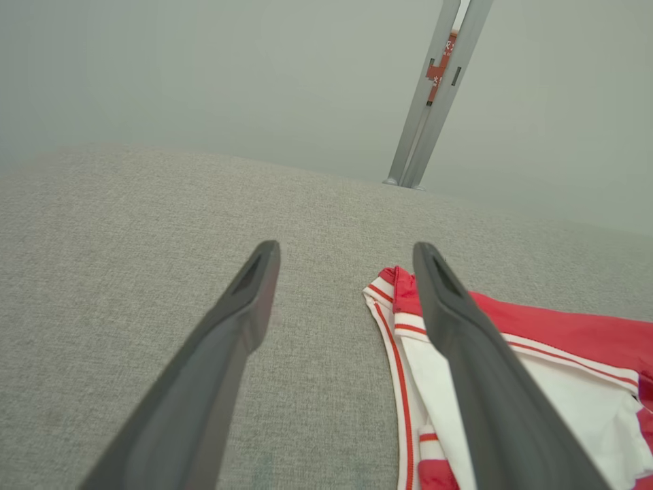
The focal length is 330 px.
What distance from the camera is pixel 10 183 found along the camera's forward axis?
0.32m

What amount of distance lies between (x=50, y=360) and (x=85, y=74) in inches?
26.53

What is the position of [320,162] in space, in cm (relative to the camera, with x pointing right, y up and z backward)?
(-1.4, 18.7, -74.0)

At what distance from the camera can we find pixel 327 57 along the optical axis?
2.009 ft

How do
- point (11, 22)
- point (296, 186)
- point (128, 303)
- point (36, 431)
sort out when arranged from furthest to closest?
1. point (11, 22)
2. point (296, 186)
3. point (128, 303)
4. point (36, 431)

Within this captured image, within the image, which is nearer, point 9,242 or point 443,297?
point 443,297

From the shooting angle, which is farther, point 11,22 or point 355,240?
point 11,22

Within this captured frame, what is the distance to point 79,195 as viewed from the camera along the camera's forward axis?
30.6 cm

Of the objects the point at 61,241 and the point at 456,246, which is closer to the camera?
the point at 61,241

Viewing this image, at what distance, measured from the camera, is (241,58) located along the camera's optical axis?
0.62 m

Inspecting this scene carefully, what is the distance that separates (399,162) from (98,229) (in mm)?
608

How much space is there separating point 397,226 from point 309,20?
1.502 feet

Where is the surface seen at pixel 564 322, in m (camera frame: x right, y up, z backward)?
(0.182, -0.060, -0.247)

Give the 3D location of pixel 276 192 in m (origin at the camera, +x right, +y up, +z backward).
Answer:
(-0.054, 0.057, -0.362)

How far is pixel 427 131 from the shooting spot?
688 millimetres

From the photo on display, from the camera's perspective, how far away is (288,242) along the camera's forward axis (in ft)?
0.97

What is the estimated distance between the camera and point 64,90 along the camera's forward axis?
2.122 ft

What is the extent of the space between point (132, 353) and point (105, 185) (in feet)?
0.67

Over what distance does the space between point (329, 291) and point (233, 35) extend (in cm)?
56.4

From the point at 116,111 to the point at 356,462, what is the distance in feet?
2.55

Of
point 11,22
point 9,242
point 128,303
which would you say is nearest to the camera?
point 128,303

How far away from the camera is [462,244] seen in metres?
0.35

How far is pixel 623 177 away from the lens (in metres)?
0.74
